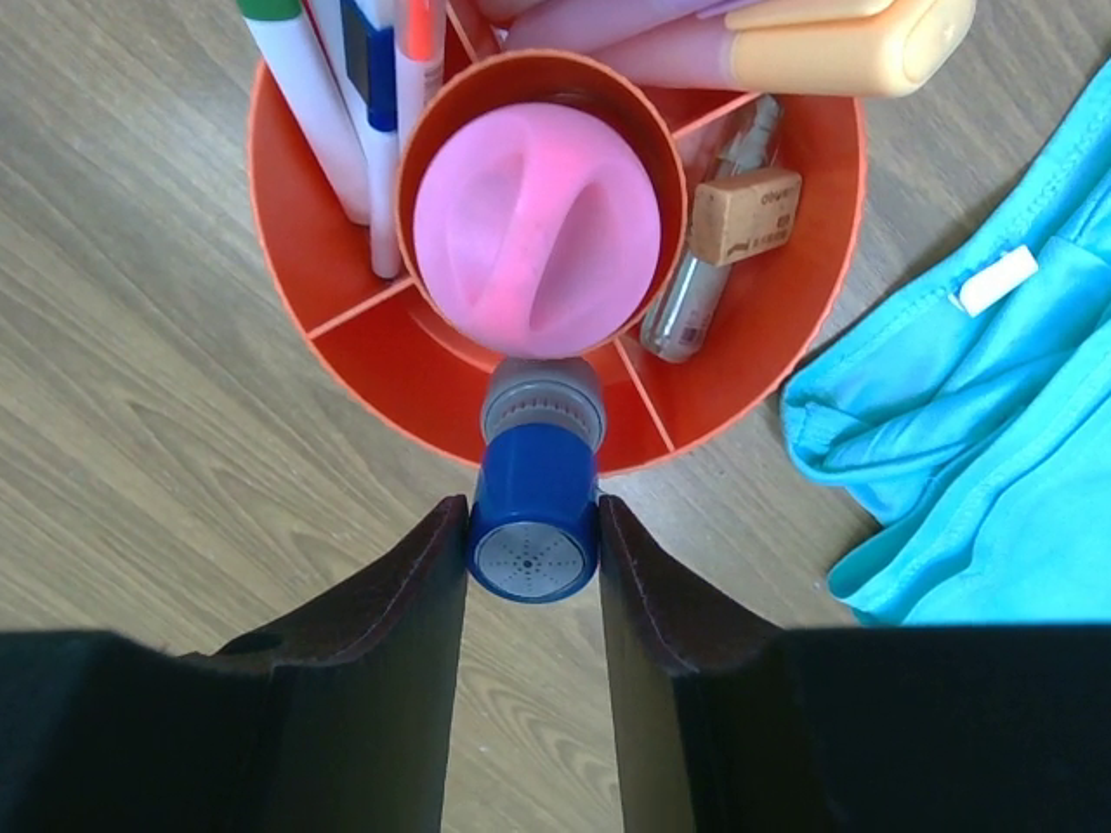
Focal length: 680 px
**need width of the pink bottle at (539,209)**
4.1 centimeters

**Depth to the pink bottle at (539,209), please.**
10.2 centimeters

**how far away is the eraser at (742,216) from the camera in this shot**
19.2 centimeters

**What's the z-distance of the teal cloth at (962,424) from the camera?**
26.1 centimeters

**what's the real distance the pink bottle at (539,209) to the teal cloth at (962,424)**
22.7 centimeters

